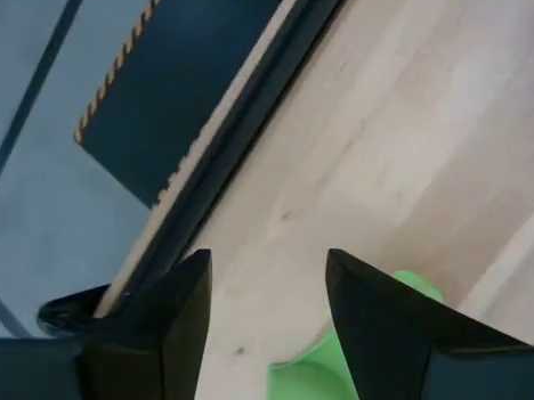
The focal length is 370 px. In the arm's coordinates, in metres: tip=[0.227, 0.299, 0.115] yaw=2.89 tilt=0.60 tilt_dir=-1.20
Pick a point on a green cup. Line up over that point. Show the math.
Green cup: pixel (313, 375)
Going straight down, the gripper lands at: (325, 253)
Offset right in the image: about -0.009 m
Offset up in the image: about -0.067 m
Image right, in the arm's axes = (cos(yaw), sin(yaw)) = (cos(2.89), sin(2.89)) = (-0.969, 0.249)
Image up, in the arm's axes = (-sin(yaw), cos(yaw)) = (-0.249, -0.969)
Move = offset right * image right + offset up * image up = -0.009 * (-0.969, 0.249) + (-0.067) * (-0.249, -0.969) = (0.025, 0.063) m
Goal = tip + move = (0.227, 0.299) + (0.025, 0.063) = (0.252, 0.362) m
Length of the move = sqrt(0.025^2 + 0.063^2) = 0.068 m
Lined up already (within 0.02 m)? 0.068 >= 0.02, so no
